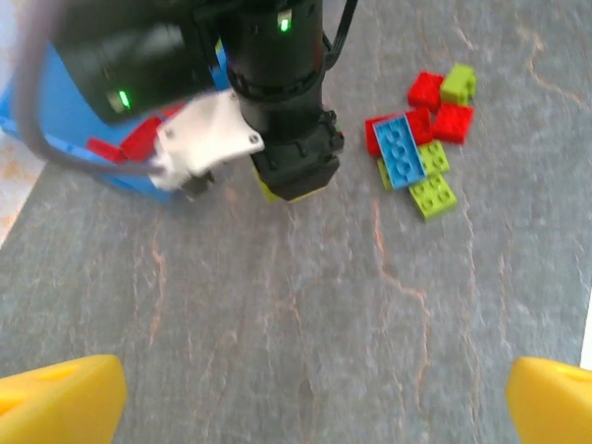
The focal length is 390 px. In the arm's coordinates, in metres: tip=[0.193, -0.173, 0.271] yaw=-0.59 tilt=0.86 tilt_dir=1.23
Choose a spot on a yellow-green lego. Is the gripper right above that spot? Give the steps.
Yellow-green lego: pixel (457, 87)
Where the gripper would land: (405, 379)
Gap right in the picture: about 0.076 m
Gap up in the picture: about 0.258 m
Picture right, in the arm's axes = (cos(yaw), sin(yaw)) = (cos(-0.59), sin(-0.59)) = (0.831, -0.556)
Picture up, in the arm's axes = (-sin(yaw), cos(yaw)) = (0.556, 0.831)
Move = gap right * picture right + gap up * picture up = 0.076 * (0.831, -0.556) + 0.258 * (0.556, 0.831) = (0.207, 0.172) m
Target = tip + move = (0.193, -0.173) + (0.207, 0.172) = (0.400, -0.001) m
Distance to move = sqrt(0.207^2 + 0.172^2) = 0.269 m
Lined up (within 0.02 m)? 0.269 >= 0.02, so no
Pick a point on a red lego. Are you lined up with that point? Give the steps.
Red lego: pixel (453, 121)
Where the gripper would land: (405, 379)
Gap right in the picture: about 0.069 m
Gap up in the picture: about 0.231 m
Picture right, in the arm's axes = (cos(yaw), sin(yaw)) = (cos(-0.59), sin(-0.59)) = (0.831, -0.556)
Picture up, in the arm's axes = (-sin(yaw), cos(yaw)) = (0.556, 0.831)
Move = gap right * picture right + gap up * picture up = 0.069 * (0.831, -0.556) + 0.231 * (0.556, 0.831) = (0.186, 0.154) m
Target = tip + move = (0.193, -0.173) + (0.186, 0.154) = (0.379, -0.019) m
Distance to move = sqrt(0.186^2 + 0.154^2) = 0.241 m
Lined up (within 0.02 m)? 0.241 >= 0.02, so no
